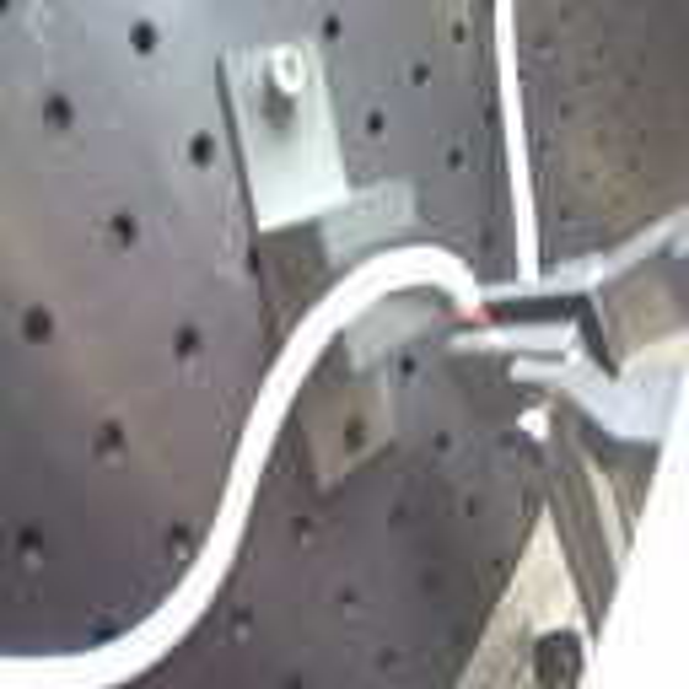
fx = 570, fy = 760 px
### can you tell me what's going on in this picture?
a white cable with a reddish tip curves up to a metal gripper, in front of a grey bracket on a dark metal board full of holes.

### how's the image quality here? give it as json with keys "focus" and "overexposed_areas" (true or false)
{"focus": "soft and a bit blurry", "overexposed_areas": true}

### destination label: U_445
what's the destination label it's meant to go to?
U_445

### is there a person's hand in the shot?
no, there isn't

### camera to the fixture at (331,255) longer than camera to the spot at (524,605)? Yes or no?
no

